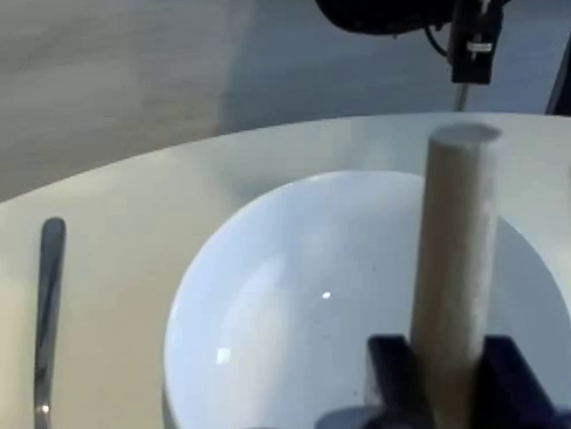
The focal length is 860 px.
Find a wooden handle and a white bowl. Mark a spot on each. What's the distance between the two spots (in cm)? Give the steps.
Wooden handle: pixel (460, 215), depth ~ 15.1 cm
White bowl: pixel (294, 288), depth ~ 41.8 cm
Gap across the image ~ 2.7 cm
Depth gap = 41.8 - 15.1 = 26.7 cm
Straight-line distance = sqrt(gap across the image**2 + depth gap**2) = sqrt(2.7**2 + 26.7**2) = 26.8 cm
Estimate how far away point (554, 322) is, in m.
0.382
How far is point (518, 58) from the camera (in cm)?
143.0
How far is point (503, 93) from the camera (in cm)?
140.1
